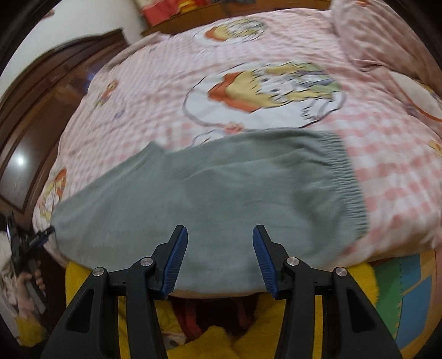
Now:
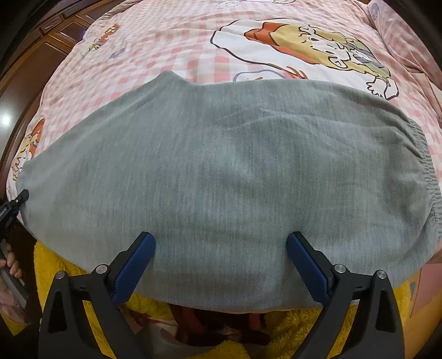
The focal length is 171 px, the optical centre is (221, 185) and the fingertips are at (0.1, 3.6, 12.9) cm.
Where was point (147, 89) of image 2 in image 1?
[142, 155]
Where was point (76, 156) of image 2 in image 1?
[101, 199]
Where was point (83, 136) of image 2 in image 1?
[104, 187]
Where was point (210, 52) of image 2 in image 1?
[180, 120]
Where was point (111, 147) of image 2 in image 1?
[124, 194]
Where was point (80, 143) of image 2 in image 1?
[103, 191]
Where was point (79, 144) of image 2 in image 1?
[102, 192]
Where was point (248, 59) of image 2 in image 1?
[204, 121]
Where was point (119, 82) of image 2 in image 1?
[124, 146]
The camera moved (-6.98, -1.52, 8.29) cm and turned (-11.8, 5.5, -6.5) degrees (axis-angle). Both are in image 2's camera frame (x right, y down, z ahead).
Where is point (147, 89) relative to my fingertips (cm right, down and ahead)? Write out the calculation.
Same point in image 1: (142, 155)
Lens distortion: too large to triangulate
Depth by eye ≈ 15.0 cm
Right of the camera ≈ -8.0 cm
Down from the camera ≈ -10.4 cm
Offset = (right, down, depth) - fingertips = (-8.0, -10.4, 15.0) - (0.1, 3.6, 12.9) = (-8.1, -14.0, 2.1) cm
Would the fingertips close on that exact spot? no
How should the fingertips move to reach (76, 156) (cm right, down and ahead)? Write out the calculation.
Same point in image 1: (101, 199)
Lens distortion: too large to triangulate
Depth by eye ≈ 13.8 cm
Right of the camera ≈ -16.4 cm
Down from the camera ≈ -3.3 cm
Offset = (right, down, depth) - fingertips = (-16.4, -3.3, 13.8) - (0.1, 3.6, 12.9) = (-16.5, -6.9, 0.9) cm
Would the fingertips close on that exact spot? no
